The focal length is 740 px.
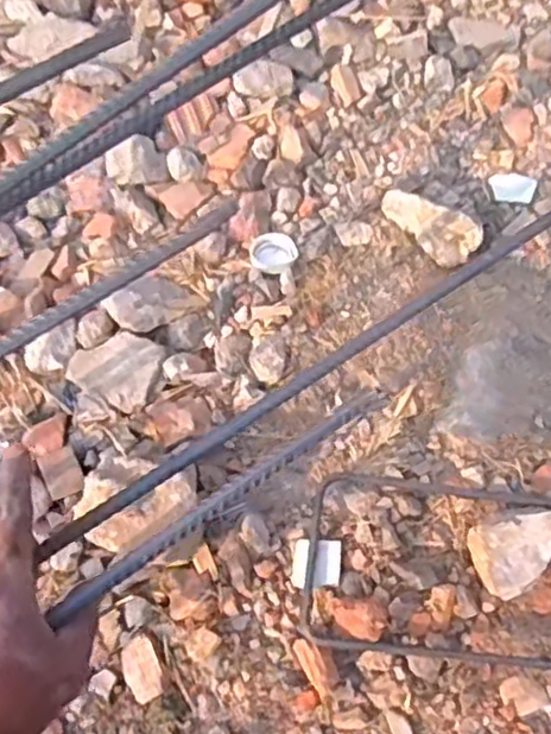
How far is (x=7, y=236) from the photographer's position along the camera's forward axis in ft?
2.239

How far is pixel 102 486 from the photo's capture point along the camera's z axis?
55.3cm

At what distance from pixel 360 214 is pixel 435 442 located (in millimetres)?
229

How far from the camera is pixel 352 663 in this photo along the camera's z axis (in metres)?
0.538

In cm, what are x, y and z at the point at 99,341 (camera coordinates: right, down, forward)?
(-15.0, -2.1, 64.3)

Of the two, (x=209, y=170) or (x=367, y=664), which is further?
(x=209, y=170)

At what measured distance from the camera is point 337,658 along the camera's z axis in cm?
54.1

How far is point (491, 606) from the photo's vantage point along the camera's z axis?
0.550 m

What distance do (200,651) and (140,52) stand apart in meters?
0.549

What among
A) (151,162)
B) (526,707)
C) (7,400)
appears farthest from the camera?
(151,162)

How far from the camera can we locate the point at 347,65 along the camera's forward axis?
2.426ft

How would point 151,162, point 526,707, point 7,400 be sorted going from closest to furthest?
point 526,707 < point 7,400 < point 151,162

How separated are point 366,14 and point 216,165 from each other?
0.220 meters

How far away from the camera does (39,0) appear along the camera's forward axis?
754 mm

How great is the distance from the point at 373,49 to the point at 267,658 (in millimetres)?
572

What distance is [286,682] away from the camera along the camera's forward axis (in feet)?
1.757

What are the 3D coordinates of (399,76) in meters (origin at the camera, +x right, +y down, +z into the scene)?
(0.120, -0.277, 0.733)

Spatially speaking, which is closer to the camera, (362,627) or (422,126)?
(362,627)

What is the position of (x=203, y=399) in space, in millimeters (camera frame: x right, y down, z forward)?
(-60, 28, 625)

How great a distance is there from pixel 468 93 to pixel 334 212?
0.179m

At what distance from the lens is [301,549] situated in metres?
0.555

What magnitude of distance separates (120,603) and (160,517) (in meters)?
0.080
